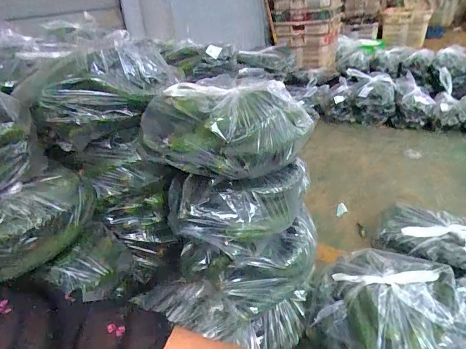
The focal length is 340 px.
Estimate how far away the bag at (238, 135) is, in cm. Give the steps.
Edges: (141, 132), (314, 128)
Real size ~ 32.6 cm
Size in the image = sqrt((314 - 141)**2 + (132 - 128)**2) = 173 px
Depth = focal length * real size / size in the image = 340 * 32.6 / 173 = 64.1 cm
